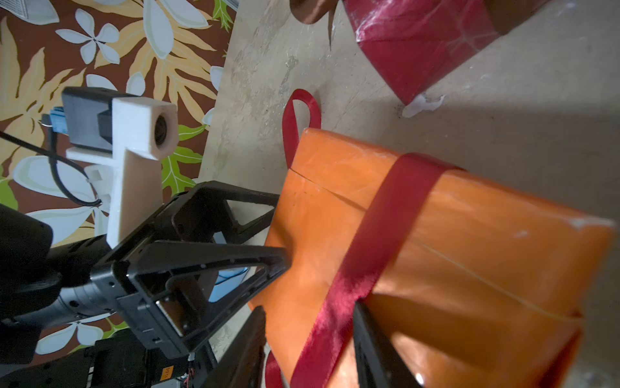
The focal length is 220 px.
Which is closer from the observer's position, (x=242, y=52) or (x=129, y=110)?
(x=129, y=110)

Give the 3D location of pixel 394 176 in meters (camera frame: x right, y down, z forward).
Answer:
(0.037, -0.007, 0.094)

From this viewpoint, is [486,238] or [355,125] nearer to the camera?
[486,238]

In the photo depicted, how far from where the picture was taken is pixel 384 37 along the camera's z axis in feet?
0.418

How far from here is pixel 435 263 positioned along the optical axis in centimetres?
7.9

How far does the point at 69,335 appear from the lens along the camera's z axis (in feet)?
1.724

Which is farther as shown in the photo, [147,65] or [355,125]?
[147,65]

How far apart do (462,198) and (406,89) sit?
0.113m

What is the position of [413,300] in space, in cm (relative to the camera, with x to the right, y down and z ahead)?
(4.0, 3.7, 8.2)

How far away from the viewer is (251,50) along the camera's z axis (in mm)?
460

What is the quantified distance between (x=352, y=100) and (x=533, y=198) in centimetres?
18.6

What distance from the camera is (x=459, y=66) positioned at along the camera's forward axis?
0.514 feet

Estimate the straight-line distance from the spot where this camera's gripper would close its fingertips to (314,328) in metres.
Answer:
0.019

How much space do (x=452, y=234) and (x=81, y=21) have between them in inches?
29.10

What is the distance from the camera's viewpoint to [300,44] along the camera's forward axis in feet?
1.056

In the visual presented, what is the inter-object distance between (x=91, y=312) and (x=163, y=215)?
80mm

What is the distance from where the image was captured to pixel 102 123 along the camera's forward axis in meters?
0.119

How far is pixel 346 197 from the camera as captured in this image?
4.41 inches

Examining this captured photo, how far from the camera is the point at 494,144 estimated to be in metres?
0.135

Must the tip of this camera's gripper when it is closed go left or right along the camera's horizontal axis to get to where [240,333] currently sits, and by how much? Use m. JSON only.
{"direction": "left", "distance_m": 0.025}

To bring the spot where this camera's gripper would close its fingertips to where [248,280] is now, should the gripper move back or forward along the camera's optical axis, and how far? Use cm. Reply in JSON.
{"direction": "forward", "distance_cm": 4.5}

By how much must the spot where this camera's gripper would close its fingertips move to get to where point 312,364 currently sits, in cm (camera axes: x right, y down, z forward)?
(0.1, 2.8, 1.2)

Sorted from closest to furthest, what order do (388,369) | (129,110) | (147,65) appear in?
(388,369), (129,110), (147,65)

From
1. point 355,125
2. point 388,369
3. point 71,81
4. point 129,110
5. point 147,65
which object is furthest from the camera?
point 147,65

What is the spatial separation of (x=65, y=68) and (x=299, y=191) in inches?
25.11

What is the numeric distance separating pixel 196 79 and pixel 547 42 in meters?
0.698

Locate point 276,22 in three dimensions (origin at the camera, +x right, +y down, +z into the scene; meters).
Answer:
(-0.057, -0.289, 0.393)
